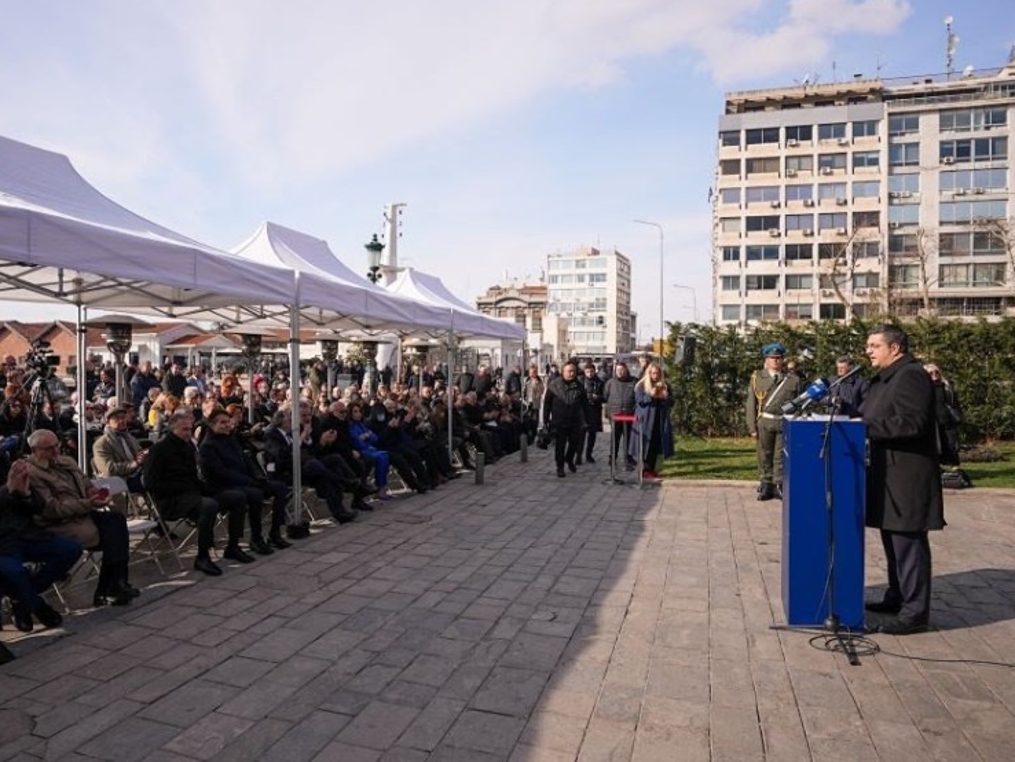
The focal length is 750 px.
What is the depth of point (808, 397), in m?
4.80
